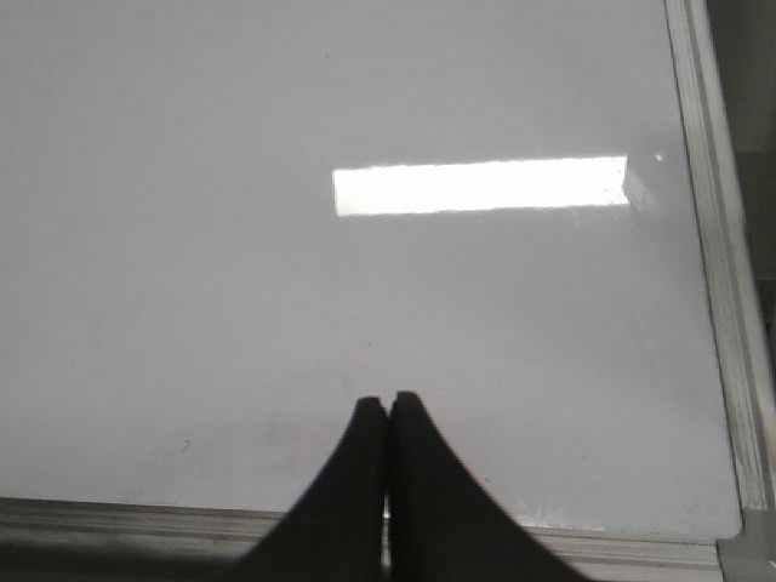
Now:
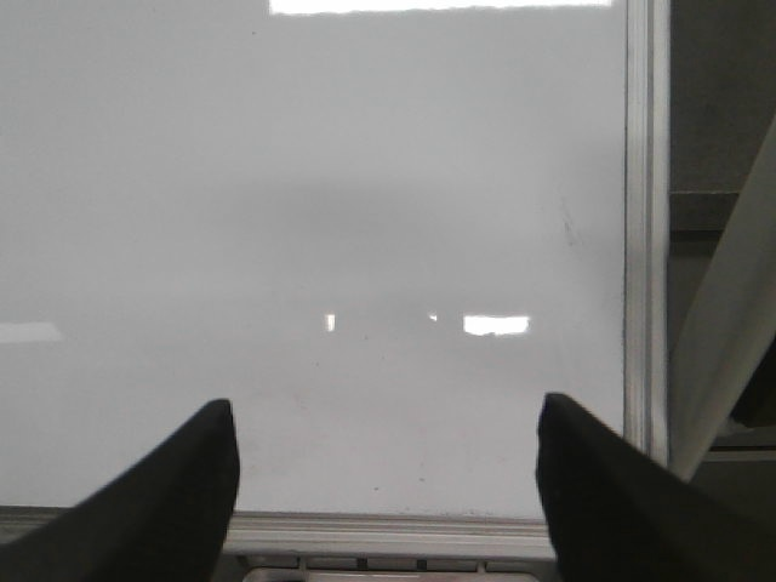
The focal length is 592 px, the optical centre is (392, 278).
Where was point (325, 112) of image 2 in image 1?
[387, 113]
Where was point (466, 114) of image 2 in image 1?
[521, 112]
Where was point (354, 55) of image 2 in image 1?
[415, 68]
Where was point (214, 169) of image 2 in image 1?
[279, 162]
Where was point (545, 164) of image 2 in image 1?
[603, 151]
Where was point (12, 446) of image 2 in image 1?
[35, 431]
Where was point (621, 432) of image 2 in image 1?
[725, 425]
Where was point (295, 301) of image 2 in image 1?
[349, 281]
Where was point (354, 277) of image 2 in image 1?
[411, 257]
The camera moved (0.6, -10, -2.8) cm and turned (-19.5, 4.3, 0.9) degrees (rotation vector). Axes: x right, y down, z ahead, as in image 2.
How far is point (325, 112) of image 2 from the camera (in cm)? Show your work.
Same point in image 1: (387, 113)
Lens distortion: small
Without the rotation = (387, 113) rotated by (19.5, -4.3, -0.9) degrees = (332, -139)
Parallax in y = -139 - 112 = -251 px
Pixels from centre = -139 - 278 = -417 px
Depth = (focal length * move down - pixels from centre * move ahead) / parallax = (592 * (-10) - (-417) * (-2.8)) / (-251) = (-5920 - 1167.6) / (-251) = -7087.6 / (-251) = 28.2 cm
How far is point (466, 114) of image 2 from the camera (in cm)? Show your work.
Same point in image 1: (521, 112)
Lens distortion: small
Without the rotation = (521, 112) rotated by (19.5, -4.3, -0.9) degrees = (488, -136)
Parallax in y = -136 - 114 = -250 px
Pixels from centre = -136 - 278 = -414 px
Depth = (focal length * move down - pixels from centre * move ahead) / parallax = (592 * (-10) - (-414) * (-2.8)) / (-250) = (-5920 - 1159.2) / (-250) = -7079.2 / (-250) = 28.3 cm
